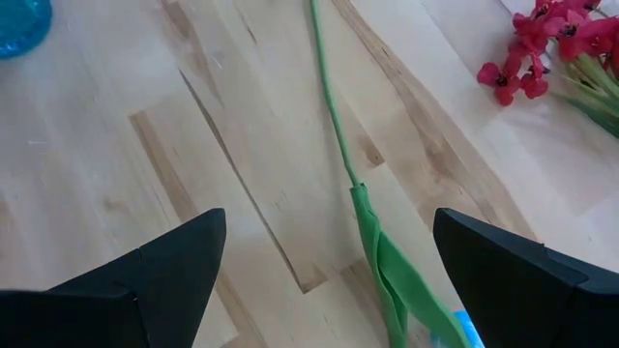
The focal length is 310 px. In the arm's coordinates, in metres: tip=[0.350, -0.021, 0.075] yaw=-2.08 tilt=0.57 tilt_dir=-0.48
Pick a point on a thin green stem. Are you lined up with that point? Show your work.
Thin green stem: pixel (327, 91)
Where the gripper would land: (327, 229)
Error right in the picture ≈ 0.001 m
Error up in the picture ≈ 0.093 m
Picture right, in the arm's axes = (cos(yaw), sin(yaw)) = (cos(-2.08), sin(-2.08)) = (-0.487, -0.873)
Picture up, in the arm's axes = (-sin(yaw), cos(yaw)) = (0.873, -0.487)
Move = error right * picture right + error up * picture up = 0.001 * (-0.487, -0.873) + 0.093 * (0.873, -0.487) = (0.081, -0.046) m
New position = tip + move = (0.350, -0.021) + (0.081, -0.046) = (0.431, -0.067) m
Distance to move = sqrt(0.081^2 + (-0.046)^2) = 0.093 m
Lined up (within 0.02 m)? 0.093 >= 0.02, so no
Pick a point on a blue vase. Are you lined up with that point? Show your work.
Blue vase: pixel (26, 23)
Where the gripper would land: (327, 229)
Error right in the picture ≈ -0.196 m
Error up in the picture ≈ 0.130 m
Picture right, in the arm's axes = (cos(yaw), sin(yaw)) = (cos(-2.08), sin(-2.08)) = (-0.487, -0.873)
Picture up, in the arm's axes = (-sin(yaw), cos(yaw)) = (0.873, -0.487)
Move = error right * picture right + error up * picture up = -0.196 * (-0.487, -0.873) + 0.130 * (0.873, -0.487) = (0.209, 0.108) m
New position = tip + move = (0.350, -0.021) + (0.209, 0.108) = (0.559, 0.087) m
Distance to move = sqrt(0.209^2 + 0.108^2) = 0.235 m
Lined up (within 0.02 m)? 0.235 >= 0.02, so no
